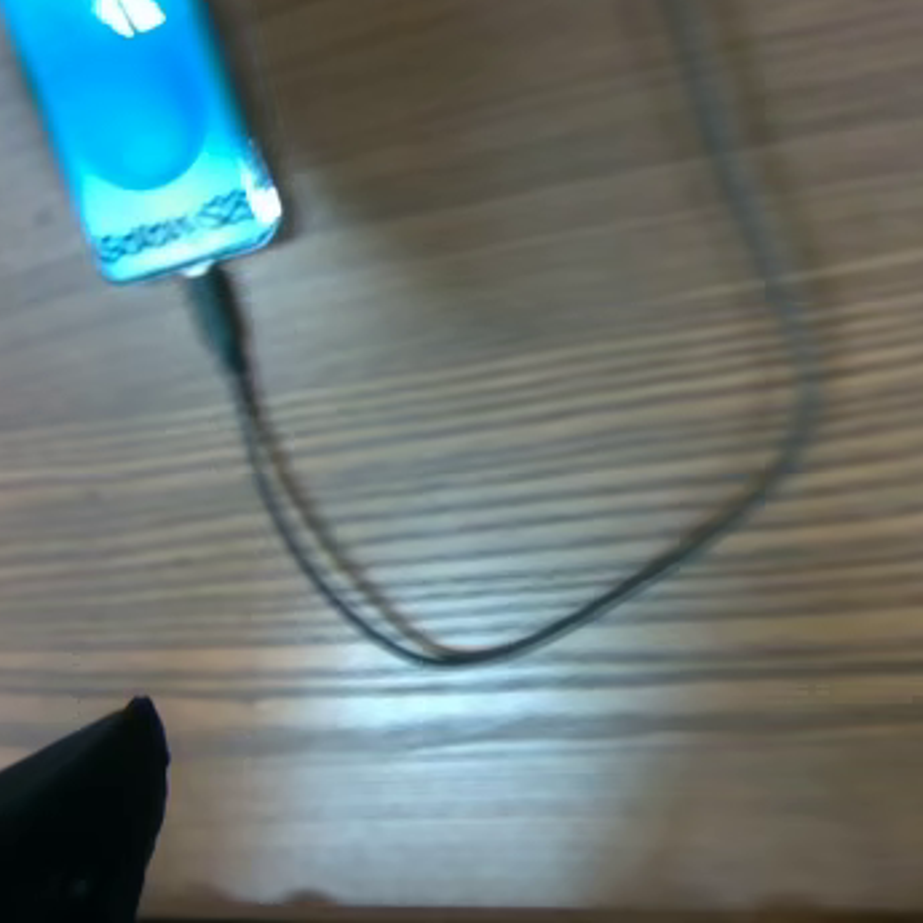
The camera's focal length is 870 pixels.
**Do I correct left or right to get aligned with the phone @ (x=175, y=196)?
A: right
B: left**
B

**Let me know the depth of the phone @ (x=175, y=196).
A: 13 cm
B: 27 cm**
B

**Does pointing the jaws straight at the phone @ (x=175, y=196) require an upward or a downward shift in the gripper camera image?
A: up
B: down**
A

